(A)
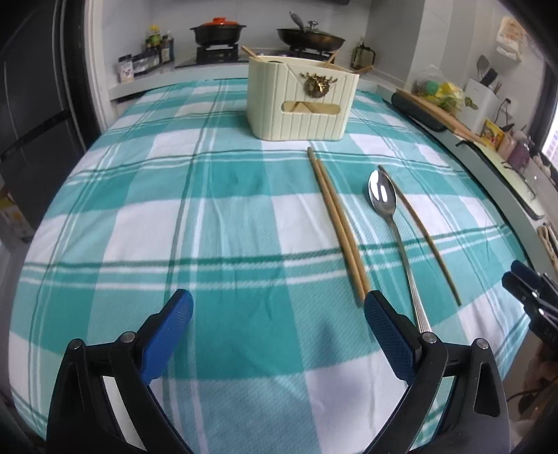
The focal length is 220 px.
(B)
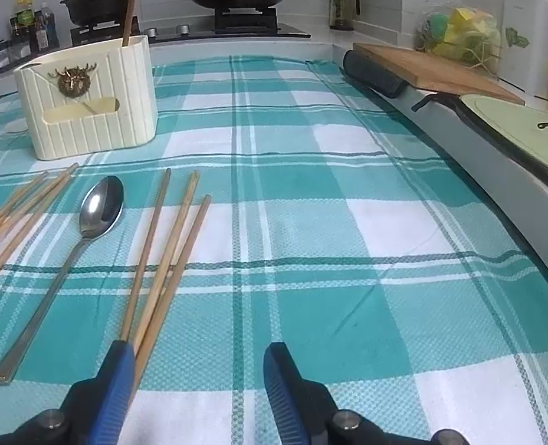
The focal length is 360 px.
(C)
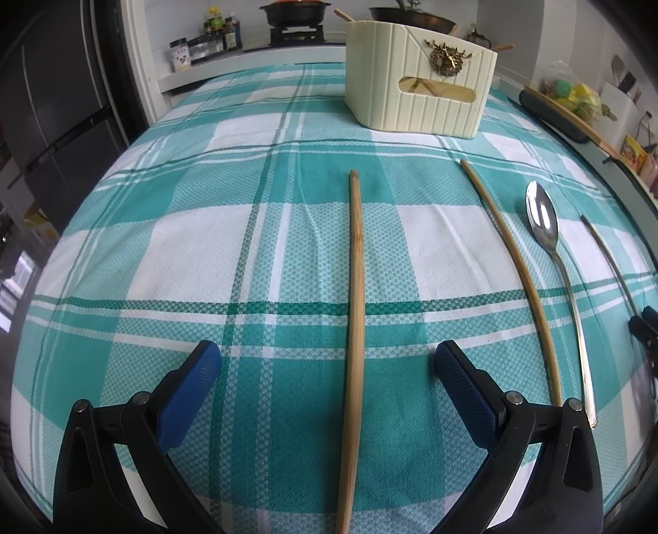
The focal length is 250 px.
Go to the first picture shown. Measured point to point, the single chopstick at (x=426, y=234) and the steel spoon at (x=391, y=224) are 2 in apart.
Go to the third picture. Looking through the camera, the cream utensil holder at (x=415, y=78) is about 7 in away.
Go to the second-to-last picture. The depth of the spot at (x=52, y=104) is 13 in.
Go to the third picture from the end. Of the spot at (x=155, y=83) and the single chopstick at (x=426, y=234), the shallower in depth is the single chopstick at (x=426, y=234).
